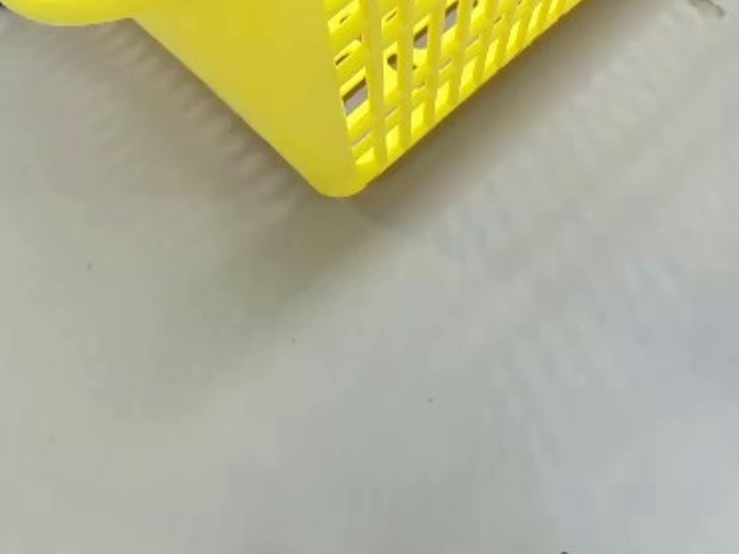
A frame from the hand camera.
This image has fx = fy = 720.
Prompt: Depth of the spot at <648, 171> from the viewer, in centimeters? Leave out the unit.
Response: 25.7

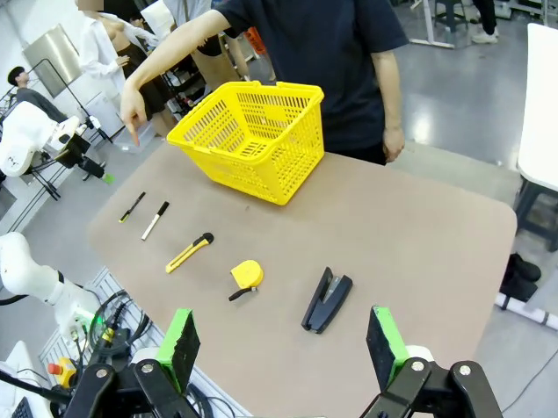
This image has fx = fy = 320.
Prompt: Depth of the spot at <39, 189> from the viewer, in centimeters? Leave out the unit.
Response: 344.4

